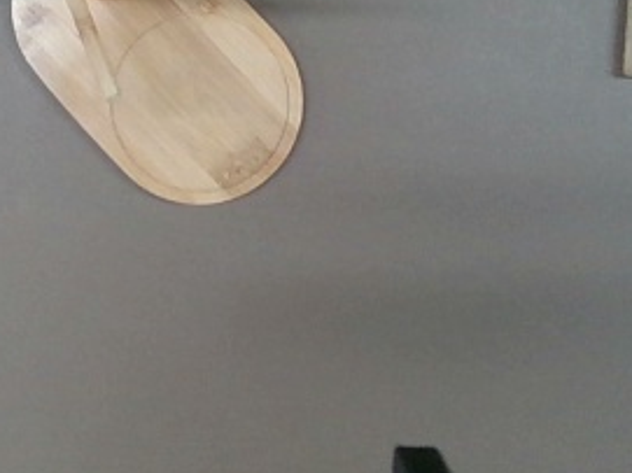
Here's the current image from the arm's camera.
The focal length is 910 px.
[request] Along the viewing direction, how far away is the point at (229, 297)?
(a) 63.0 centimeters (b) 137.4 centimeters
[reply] a
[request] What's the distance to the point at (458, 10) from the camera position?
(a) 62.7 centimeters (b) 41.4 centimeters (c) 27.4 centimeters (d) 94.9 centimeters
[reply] a
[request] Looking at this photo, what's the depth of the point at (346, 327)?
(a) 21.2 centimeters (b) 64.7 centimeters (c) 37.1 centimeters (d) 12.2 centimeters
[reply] b
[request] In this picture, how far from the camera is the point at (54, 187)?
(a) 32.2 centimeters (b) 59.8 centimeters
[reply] b
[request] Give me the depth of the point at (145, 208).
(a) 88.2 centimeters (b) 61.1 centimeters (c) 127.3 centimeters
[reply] b
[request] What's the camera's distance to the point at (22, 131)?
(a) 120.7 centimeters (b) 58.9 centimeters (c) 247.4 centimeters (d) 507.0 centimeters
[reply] b
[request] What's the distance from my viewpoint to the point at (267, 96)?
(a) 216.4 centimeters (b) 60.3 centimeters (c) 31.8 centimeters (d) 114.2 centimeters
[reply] b
